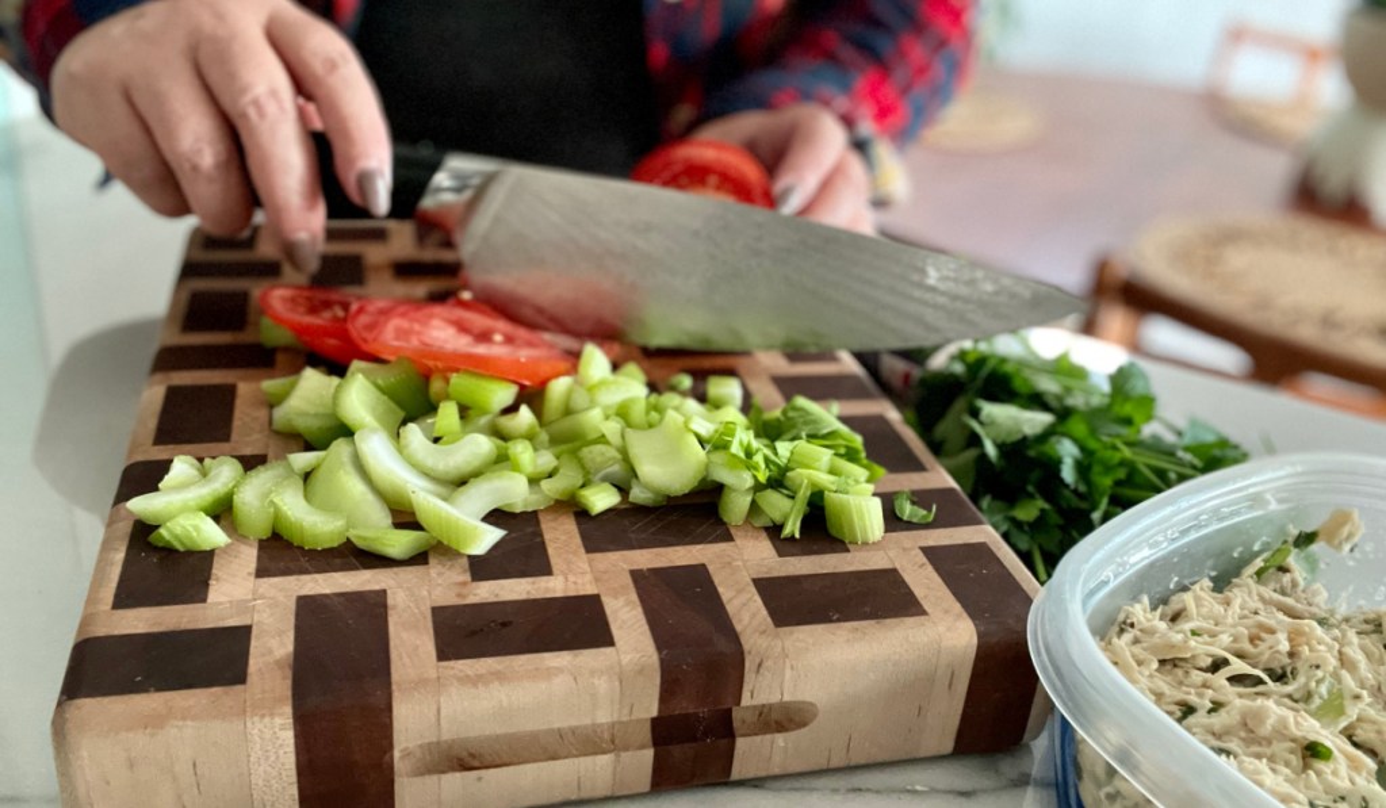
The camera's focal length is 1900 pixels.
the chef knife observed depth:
23.4 in
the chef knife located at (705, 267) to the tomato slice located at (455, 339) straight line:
3.2 in
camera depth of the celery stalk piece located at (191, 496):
19.4 in
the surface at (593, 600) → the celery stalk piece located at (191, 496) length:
4.3 in
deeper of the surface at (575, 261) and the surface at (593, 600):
The surface at (575, 261)
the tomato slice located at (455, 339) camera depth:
22.6 in
